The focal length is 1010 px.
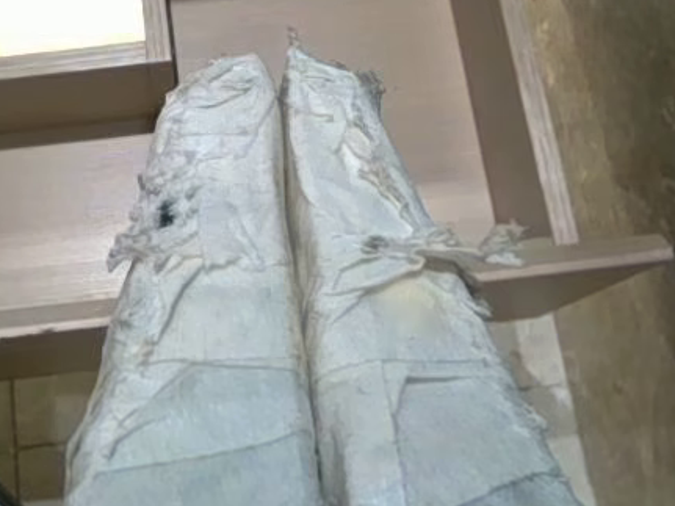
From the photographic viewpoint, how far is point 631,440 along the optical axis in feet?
3.067

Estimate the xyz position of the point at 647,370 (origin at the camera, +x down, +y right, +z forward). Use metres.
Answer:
(0.094, 0.251, 0.883)

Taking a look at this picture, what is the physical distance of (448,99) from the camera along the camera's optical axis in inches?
33.31

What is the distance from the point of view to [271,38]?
835 mm

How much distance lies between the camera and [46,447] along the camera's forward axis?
983 mm

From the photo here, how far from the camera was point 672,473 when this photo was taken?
87.1 centimetres

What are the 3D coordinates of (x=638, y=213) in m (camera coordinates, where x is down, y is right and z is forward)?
(-0.034, 0.239, 0.854)

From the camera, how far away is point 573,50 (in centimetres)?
92.3

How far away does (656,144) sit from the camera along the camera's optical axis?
2.617 feet

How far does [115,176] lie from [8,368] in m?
0.204

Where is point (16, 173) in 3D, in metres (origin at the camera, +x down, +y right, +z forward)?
(-0.064, -0.264, 0.787)

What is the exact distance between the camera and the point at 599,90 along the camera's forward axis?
88.5 centimetres

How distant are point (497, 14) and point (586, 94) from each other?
18.9 cm

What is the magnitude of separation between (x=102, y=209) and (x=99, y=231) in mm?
19

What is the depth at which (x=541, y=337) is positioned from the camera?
1070 millimetres
